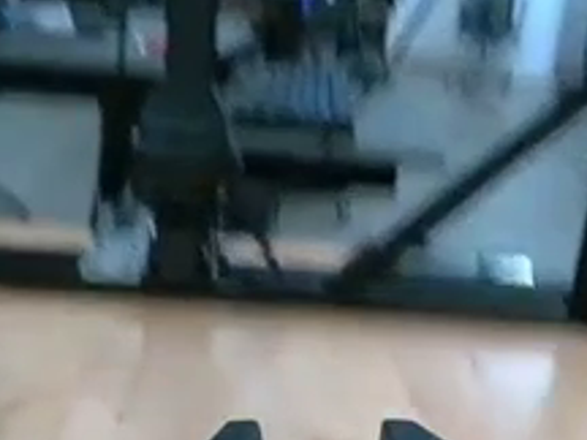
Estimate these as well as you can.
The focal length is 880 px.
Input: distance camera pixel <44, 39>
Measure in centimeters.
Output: About 123.5 cm.
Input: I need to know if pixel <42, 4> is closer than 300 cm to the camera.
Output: Yep.
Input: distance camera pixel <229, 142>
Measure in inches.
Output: About 29.4 in.
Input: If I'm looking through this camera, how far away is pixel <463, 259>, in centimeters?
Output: About 88.1 cm.
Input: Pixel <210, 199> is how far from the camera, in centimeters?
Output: About 76.3 cm.
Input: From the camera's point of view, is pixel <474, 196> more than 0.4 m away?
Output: Yep.
